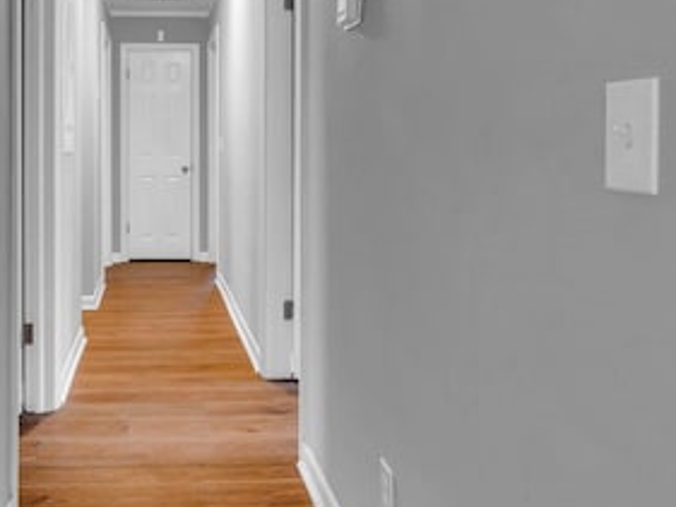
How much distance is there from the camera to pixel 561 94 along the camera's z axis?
1.06 metres

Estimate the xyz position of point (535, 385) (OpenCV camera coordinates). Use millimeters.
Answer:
(253, 170, 1168)

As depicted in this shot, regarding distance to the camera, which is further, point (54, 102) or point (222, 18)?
point (222, 18)

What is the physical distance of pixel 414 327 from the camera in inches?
65.4

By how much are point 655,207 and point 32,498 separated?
2193mm

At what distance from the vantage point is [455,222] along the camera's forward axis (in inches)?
56.3

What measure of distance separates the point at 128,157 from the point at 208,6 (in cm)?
160

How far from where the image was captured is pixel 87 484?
2628 millimetres

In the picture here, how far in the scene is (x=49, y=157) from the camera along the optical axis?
10.0ft

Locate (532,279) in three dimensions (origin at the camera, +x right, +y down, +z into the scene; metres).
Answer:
(0.25, 0.03, 1.16)

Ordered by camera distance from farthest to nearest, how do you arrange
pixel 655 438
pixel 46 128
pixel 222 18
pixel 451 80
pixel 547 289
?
1. pixel 222 18
2. pixel 46 128
3. pixel 451 80
4. pixel 547 289
5. pixel 655 438

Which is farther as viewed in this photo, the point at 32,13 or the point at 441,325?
the point at 32,13

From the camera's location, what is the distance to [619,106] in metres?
0.93

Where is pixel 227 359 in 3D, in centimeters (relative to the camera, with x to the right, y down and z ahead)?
(-56, 52, 416)

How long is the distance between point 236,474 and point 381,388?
105 cm

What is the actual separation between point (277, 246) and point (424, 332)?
2102 mm

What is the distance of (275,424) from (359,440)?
3.93ft

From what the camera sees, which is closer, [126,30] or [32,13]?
[32,13]

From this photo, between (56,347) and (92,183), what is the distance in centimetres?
214

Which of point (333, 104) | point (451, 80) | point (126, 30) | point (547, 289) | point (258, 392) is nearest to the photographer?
point (547, 289)

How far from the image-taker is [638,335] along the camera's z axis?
93 cm

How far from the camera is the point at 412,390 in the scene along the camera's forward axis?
1.69 m

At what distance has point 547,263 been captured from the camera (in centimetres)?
112
